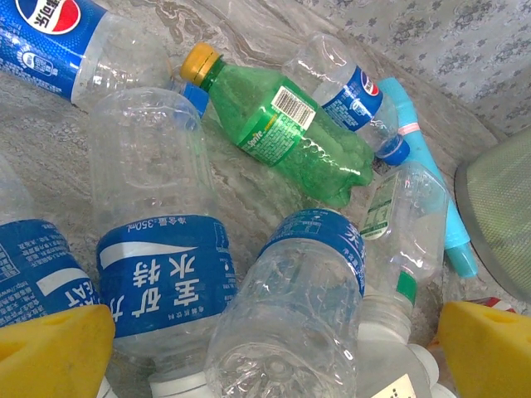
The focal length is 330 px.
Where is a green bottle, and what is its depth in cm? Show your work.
Position in the image: (270, 118)
Opposite edges: (188, 56), (361, 185)
Span in pixels = √((361 − 188)² + (185 − 56)²) = 216 px
Physical span ≈ 15.5 cm
Depth = focal length × physical span / span in pixels = 330 × 15.5 / 216 = 23.7 cm
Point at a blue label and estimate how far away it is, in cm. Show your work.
Position in the image: (167, 269)
Opposite edges: (101, 285), (230, 257)
Span in pixels = √((230 − 101)² + (285 − 257)²) = 132 px
Physical span ≈ 5.8 cm
Depth = focal length × physical span / span in pixels = 330 × 5.8 / 132 = 14.5 cm
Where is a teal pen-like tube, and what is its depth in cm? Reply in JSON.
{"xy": [458, 248], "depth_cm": 34.0}
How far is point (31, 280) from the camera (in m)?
0.110
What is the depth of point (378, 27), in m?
0.480
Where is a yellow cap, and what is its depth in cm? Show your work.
Position in the image: (203, 55)
Opposite edges: (187, 55), (208, 70)
Span in pixels = √((208 − 187)² + (70 − 55)²) = 26 px
Physical span ≈ 1.7 cm
Depth = focal length × physical span / span in pixels = 330 × 1.7 / 26 = 21.6 cm
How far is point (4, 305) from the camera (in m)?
0.103
